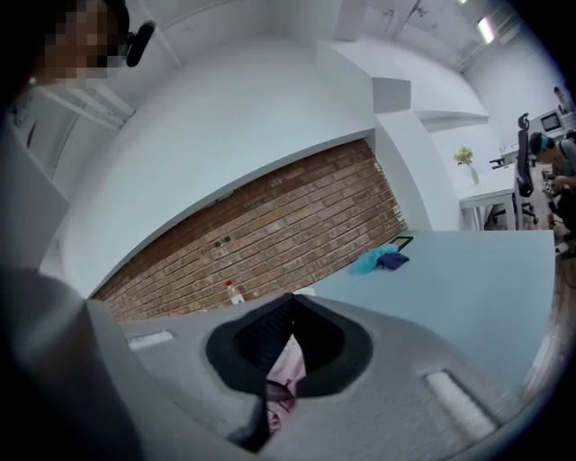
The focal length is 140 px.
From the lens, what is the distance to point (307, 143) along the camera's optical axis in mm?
628

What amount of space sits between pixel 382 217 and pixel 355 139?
51.7 cm

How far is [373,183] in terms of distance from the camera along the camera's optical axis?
77.1 cm

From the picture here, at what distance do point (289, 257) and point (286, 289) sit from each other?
187 mm

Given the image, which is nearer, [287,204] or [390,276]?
[390,276]

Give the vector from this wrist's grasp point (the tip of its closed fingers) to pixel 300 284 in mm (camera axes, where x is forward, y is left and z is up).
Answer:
(637, -57, -275)

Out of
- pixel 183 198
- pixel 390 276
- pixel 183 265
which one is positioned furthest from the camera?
pixel 183 265

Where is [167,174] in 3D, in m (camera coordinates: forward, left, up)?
(0.604, 0.719, 0.306)

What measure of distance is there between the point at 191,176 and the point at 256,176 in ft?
1.172

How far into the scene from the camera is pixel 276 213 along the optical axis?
752 millimetres

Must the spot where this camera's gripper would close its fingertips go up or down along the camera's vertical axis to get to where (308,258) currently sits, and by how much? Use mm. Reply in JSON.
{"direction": "down", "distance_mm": 128}

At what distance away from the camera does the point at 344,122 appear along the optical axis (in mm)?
637

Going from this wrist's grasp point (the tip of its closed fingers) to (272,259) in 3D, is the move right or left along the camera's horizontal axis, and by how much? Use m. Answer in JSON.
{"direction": "left", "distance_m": 0.099}

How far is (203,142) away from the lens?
0.614 metres

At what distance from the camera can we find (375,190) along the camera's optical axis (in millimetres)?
770

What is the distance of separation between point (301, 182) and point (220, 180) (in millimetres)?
435

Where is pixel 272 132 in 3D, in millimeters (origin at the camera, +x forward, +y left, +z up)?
(625, 99, 489)

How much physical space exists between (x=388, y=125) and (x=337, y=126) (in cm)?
31.7

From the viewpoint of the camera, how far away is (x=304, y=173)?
2.495ft

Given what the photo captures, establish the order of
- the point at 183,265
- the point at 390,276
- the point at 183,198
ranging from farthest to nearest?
1. the point at 183,265
2. the point at 183,198
3. the point at 390,276

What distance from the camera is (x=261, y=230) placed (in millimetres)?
747

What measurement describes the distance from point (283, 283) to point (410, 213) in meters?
0.890

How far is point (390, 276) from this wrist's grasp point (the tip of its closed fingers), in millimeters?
540

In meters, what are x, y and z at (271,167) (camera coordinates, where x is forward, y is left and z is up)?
(0.671, 0.104, 0.305)

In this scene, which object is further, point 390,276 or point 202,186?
point 202,186

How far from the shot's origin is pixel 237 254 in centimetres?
74.0

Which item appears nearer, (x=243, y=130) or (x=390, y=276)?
(x=390, y=276)
